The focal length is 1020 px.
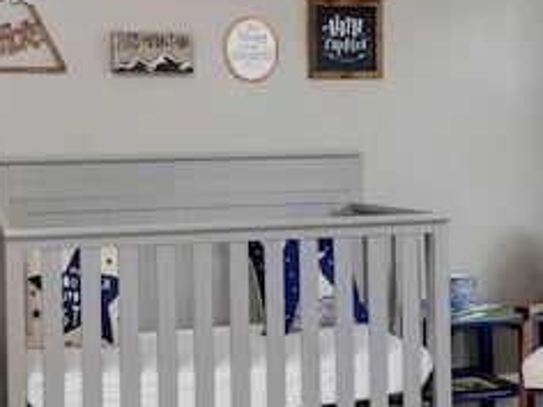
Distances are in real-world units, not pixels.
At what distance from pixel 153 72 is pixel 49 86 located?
0.37m

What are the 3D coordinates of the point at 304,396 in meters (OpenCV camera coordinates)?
(0.09, 0.55, 2.99)

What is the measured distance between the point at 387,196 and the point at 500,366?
84 cm

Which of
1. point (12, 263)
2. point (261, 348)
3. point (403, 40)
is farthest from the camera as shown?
point (403, 40)

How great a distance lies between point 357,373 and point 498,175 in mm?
1280

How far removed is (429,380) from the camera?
3.18m

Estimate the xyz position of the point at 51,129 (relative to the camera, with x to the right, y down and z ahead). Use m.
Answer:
(-0.76, -0.26, 3.48)

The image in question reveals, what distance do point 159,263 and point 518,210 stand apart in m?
1.79

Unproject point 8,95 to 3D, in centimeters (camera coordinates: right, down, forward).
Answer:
(-90, -37, 342)

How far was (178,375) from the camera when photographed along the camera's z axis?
293cm

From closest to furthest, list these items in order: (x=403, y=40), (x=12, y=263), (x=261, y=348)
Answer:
1. (x=12, y=263)
2. (x=261, y=348)
3. (x=403, y=40)

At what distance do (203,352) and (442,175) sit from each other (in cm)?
147

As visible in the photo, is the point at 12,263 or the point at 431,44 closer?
the point at 12,263

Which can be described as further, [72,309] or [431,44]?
[431,44]

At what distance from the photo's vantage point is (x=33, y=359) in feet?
9.73

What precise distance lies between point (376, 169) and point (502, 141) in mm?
545

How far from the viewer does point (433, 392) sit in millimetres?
3149

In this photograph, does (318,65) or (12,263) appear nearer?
(12,263)

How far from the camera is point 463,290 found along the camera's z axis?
3802 millimetres

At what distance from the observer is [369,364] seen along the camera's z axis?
122 inches

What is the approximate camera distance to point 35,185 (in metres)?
3.43

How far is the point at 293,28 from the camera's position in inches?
147

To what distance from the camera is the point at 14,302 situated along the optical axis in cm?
270
